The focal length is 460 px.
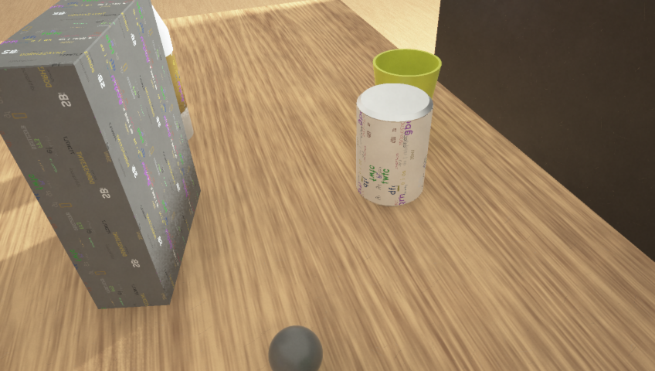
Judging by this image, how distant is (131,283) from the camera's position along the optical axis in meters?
0.374

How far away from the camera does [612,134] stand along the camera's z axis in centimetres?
77.0

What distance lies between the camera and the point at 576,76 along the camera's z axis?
0.815 m

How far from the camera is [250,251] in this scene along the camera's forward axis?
1.448 feet

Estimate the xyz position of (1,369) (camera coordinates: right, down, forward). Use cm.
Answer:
(-25.1, 14.1, 35.3)

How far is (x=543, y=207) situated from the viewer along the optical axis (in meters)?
0.477

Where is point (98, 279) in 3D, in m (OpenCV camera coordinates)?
(-0.185, 0.076, 0.370)

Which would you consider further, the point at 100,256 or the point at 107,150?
the point at 100,256

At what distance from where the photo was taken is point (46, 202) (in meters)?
0.319

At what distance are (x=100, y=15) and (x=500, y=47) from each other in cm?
87.9

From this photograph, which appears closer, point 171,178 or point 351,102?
point 171,178

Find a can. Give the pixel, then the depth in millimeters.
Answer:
(392, 143), 432 millimeters

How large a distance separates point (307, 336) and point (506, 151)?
362 mm

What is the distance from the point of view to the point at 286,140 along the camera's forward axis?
595 millimetres

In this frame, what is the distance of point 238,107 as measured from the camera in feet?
2.198

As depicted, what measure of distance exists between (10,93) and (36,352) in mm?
214

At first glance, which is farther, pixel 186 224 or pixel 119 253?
pixel 186 224

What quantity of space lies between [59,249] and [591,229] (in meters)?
0.525

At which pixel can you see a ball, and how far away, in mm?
[295,350], 315 mm
